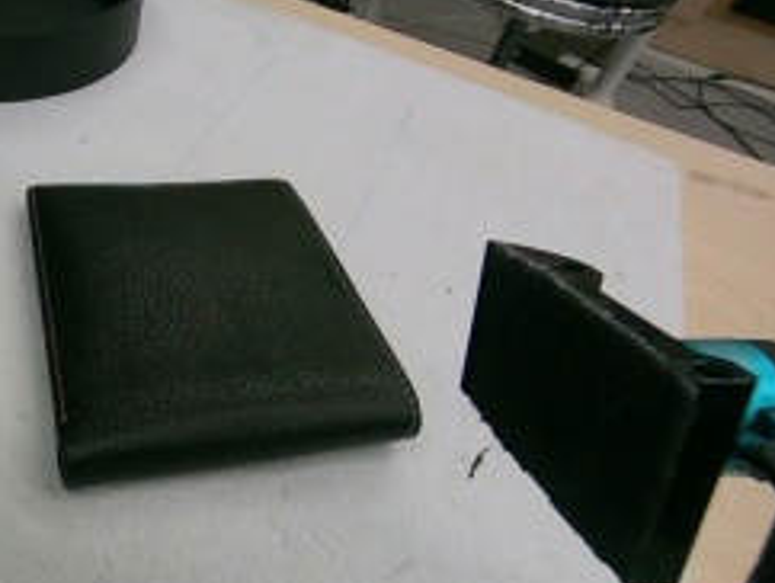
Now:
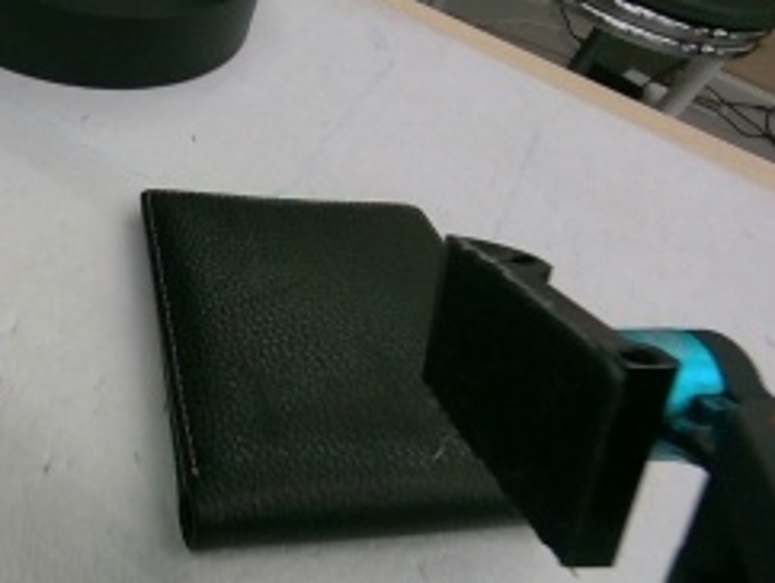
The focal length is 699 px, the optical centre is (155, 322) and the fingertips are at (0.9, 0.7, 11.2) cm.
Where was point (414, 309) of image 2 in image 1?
[274, 266]
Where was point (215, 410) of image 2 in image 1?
[85, 366]
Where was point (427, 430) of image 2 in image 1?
[277, 366]
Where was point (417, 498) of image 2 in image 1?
[271, 427]
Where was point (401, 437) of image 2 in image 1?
[253, 374]
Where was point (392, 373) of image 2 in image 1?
[248, 321]
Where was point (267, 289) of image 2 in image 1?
[137, 260]
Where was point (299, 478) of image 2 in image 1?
[158, 416]
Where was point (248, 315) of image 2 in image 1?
[118, 283]
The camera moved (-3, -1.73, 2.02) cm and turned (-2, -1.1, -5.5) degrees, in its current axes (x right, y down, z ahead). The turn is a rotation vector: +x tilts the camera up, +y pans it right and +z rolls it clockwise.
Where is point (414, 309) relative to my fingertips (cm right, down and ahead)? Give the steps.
Match in image 1: (274, 266)
Lens distortion: small
With the camera's turn undone = (274, 266) rotated by (2, 1.1, 5.5) degrees = (294, 254)
Disparity in x = 294 - 414 = -120 px
Pixels from centre = 294 - 155 = 139 px
Depth = (focal length * move right - pixels from centre * move ahead) / disparity = (699 * (-3) - 139 * 2.02) / (-120) = (-2097 - 280.78) / (-120) = -2377.78 / (-120) = 19.8 cm
Right of the camera = (x - centre x) * depth / focal length = (414 - 155) * 19.8 / 699 = 7.3 cm
Down from the camera = (y - centre y) * depth / focal length = (309 - 322) * 19.8 / 699 = -0.4 cm
Offset = (right, down, depth) - fingertips = (7.3, -0.4, 19.8) - (0.9, 0.7, 11.2) = (6.4, -1.1, 8.6) cm
Between the fingers? no
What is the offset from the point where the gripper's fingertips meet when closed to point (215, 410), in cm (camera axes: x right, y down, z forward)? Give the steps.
Match in image 1: (85, 366)
Lens distortion: small
With the camera's turn undone = (85, 366) rotated by (2, 1.1, 5.5) degrees = (96, 335)
Disparity in x = 96 - 215 = -119 px
Pixels from centre = 96 - 155 = -59 px
Depth = (focal length * move right - pixels from centre * move ahead) / disparity = (699 * (-3) - (-59) * 2.02) / (-119) = (-2097 - (-119.18)) / (-119) = -1977.82 / (-119) = 16.6 cm
Right of the camera = (x - centre x) * depth / focal length = (215 - 155) * 16.6 / 699 = 1.4 cm
Down from the camera = (y - centre y) * depth / focal length = (410 - 322) * 16.6 / 699 = 2.1 cm
Offset = (right, down, depth) - fingertips = (1.4, 2.1, 16.6) - (0.9, 0.7, 11.2) = (0.5, 1.4, 5.4) cm
Between the fingers? no
